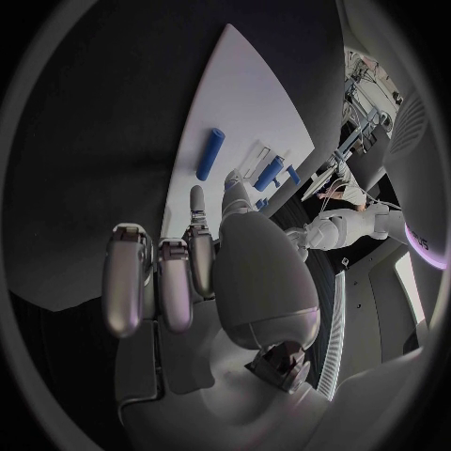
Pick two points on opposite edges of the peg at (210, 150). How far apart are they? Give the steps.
Physical span ~ 4.9 cm
Edges: (198, 178), (219, 131)
Apparent span = sqrt((219 - 198)**2 + (178 - 131)**2) = 51 px
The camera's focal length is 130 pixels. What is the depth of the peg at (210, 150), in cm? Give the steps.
Depth = focal length * physical span / apparent span = 130 * 4.9 / 51 = 12.5 cm
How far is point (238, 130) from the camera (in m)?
0.132
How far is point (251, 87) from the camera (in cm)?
9.5
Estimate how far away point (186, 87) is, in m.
0.075
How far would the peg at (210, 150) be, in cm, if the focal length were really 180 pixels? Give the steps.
Depth = focal length * physical span / apparent span = 180 * 4.9 / 51 = 17.3 cm
